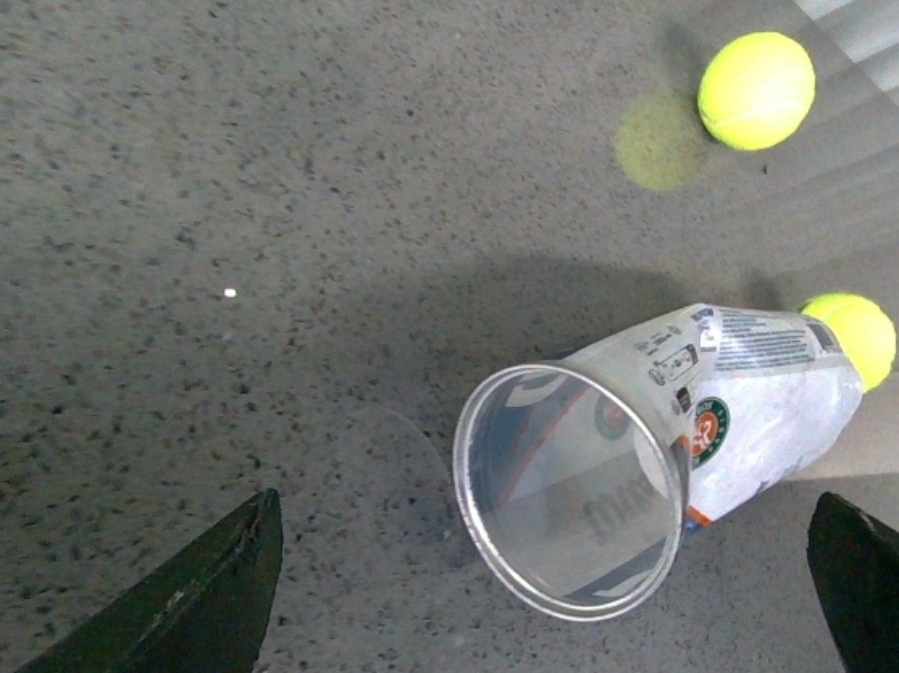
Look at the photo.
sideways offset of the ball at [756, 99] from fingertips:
0.154 m right
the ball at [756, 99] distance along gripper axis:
0.332 m
